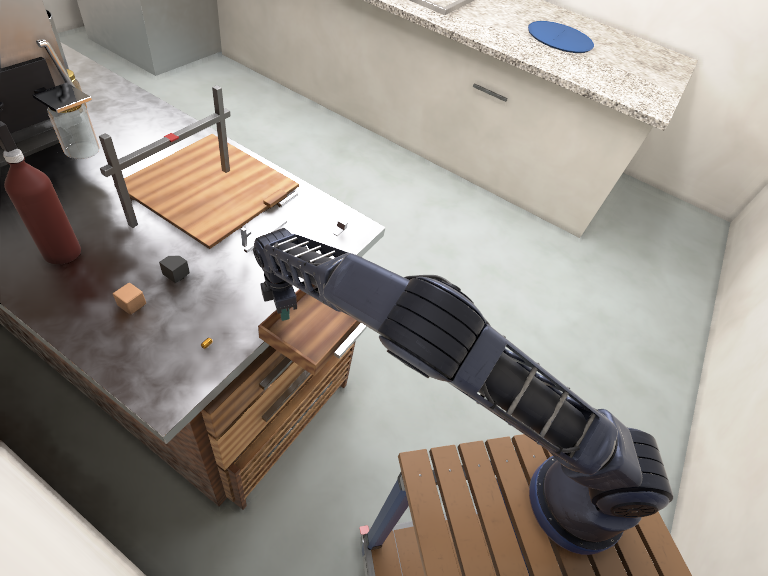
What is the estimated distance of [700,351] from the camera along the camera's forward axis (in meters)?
2.550

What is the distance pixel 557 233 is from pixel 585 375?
3.386 ft

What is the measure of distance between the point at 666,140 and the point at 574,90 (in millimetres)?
1319

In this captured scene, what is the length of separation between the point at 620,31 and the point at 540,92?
3.207 feet

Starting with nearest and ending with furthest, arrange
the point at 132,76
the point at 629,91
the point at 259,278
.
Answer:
the point at 259,278, the point at 629,91, the point at 132,76

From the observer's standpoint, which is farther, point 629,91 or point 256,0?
point 256,0

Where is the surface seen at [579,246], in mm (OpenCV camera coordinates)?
(1215, -258, 2953)

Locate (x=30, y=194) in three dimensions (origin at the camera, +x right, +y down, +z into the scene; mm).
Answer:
(-806, -213, 1083)

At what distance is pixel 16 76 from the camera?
1.398 metres

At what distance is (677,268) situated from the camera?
9.745ft

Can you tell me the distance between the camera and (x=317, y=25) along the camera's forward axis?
3.132 m

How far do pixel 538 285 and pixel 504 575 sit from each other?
193.9 centimetres

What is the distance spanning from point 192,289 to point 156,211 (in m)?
0.316

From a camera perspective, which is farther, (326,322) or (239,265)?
(239,265)

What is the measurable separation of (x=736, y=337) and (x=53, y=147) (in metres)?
2.983

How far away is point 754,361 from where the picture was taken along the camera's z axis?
6.693 ft

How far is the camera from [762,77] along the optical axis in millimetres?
2838

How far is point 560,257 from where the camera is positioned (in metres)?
2.857

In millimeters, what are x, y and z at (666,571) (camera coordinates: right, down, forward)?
(588, 590, 989)

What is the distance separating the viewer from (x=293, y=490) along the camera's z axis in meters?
1.768

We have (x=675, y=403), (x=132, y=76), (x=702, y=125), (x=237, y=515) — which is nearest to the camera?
(x=237, y=515)

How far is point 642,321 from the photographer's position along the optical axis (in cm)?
262.4

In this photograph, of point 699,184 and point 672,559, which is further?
point 699,184
